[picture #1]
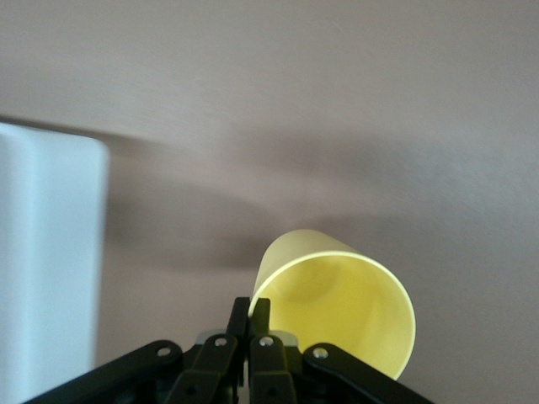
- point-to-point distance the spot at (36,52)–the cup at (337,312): 28.5 centimetres
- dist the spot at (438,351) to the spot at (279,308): 17.1 centimetres
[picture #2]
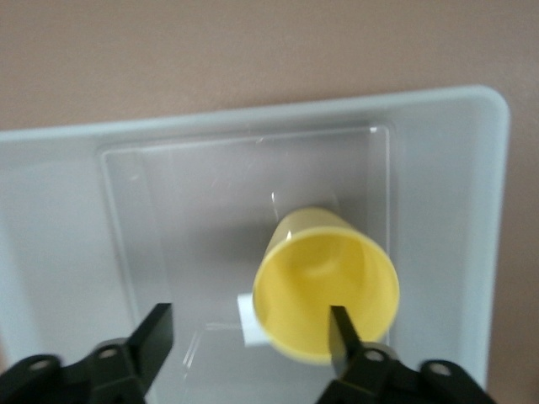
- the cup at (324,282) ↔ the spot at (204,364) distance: 13.1 centimetres
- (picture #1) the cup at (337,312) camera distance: 21.9 centimetres
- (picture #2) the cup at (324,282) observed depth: 24.2 centimetres
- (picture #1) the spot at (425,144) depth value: 26.0 centimetres
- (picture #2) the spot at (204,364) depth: 27.8 centimetres
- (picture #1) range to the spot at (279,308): 23.6 centimetres
